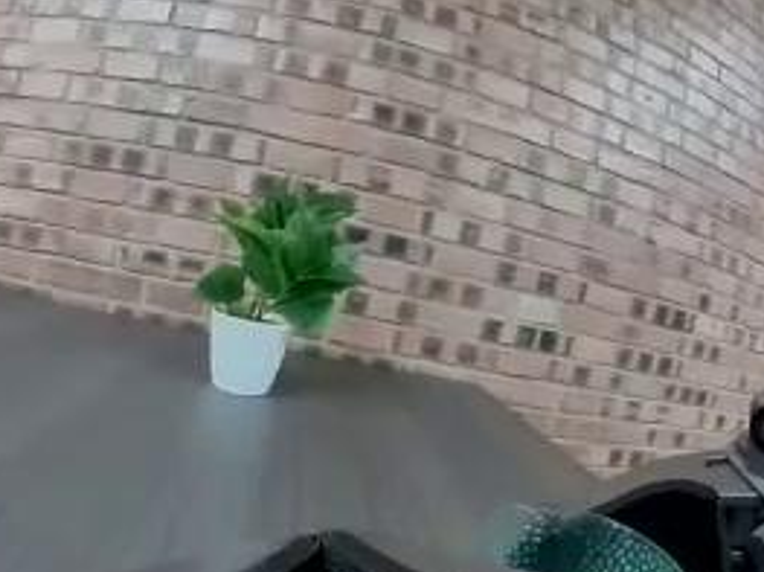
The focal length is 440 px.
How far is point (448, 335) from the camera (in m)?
0.860
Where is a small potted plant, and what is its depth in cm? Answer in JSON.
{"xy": [294, 265], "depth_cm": 48.6}
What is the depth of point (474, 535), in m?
0.335
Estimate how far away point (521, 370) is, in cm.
88.4
